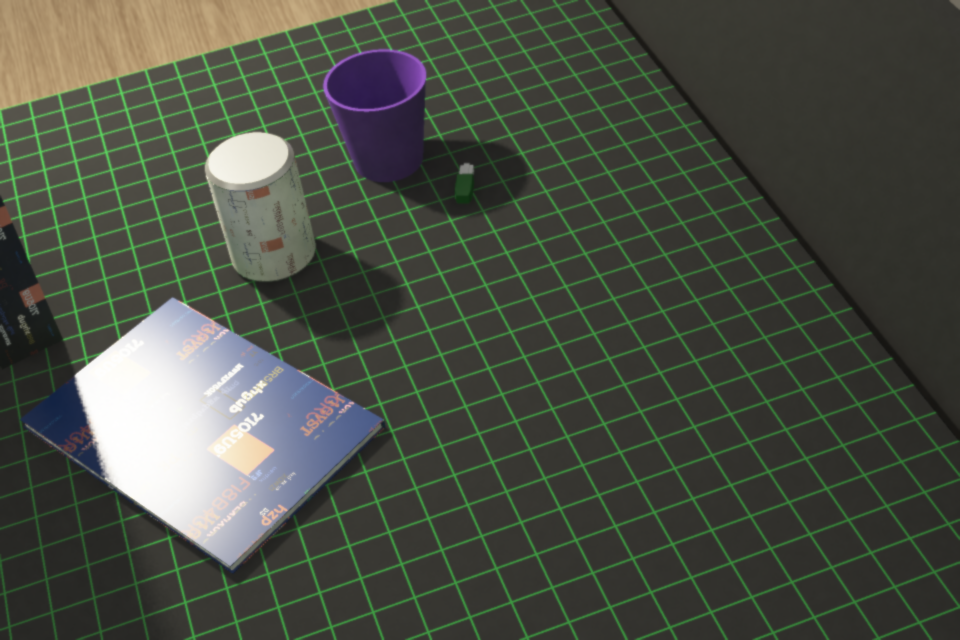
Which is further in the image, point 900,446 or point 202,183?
point 202,183

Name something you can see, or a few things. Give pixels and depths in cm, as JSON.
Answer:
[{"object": "plug", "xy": [464, 184], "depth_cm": 127.1}, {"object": "can", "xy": [261, 206], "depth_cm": 115.8}]

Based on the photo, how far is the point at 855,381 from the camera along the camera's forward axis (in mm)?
1083

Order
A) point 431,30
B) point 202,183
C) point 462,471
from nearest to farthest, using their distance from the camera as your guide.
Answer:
point 462,471 < point 202,183 < point 431,30

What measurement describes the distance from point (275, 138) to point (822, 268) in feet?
1.55

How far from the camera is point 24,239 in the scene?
4.242ft

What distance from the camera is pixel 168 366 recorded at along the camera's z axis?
1148 mm

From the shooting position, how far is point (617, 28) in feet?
4.72

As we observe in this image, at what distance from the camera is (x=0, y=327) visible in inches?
45.32

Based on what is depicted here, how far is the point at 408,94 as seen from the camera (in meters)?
1.31

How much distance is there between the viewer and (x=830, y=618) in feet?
3.09

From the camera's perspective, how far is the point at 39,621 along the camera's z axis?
99.7 centimetres

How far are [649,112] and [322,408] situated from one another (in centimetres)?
45.3

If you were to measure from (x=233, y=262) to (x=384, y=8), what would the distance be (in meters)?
0.41

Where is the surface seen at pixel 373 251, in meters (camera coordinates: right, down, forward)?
(-0.093, -0.060, 1.237)

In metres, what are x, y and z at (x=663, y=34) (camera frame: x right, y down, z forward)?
(0.179, -0.279, 1.389)

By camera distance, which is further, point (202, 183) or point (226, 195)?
point (202, 183)

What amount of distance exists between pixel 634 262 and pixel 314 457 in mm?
324
